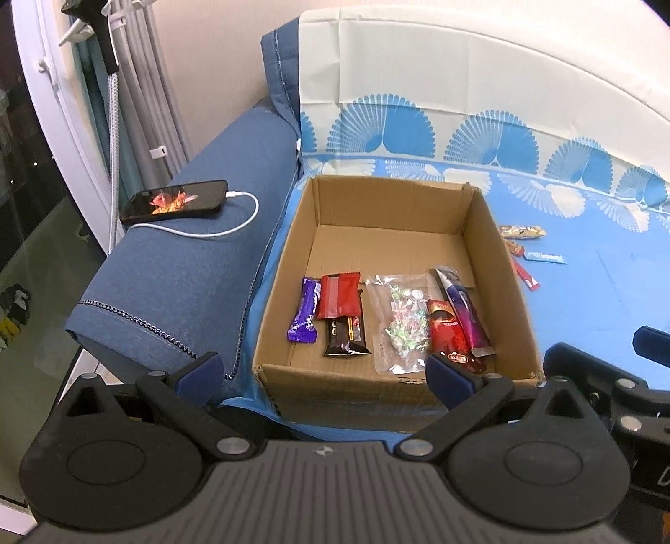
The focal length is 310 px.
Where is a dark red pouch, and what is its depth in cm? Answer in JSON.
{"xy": [340, 299], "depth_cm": 40.8}
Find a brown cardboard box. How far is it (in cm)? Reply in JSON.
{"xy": [371, 225], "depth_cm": 53.9}
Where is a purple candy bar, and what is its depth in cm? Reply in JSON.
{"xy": [301, 331], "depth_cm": 37.8}
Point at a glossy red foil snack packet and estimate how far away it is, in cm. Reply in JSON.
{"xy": [447, 337], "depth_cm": 36.9}
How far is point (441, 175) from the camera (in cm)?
69.4
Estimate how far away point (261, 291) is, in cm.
47.4
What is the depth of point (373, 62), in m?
0.583
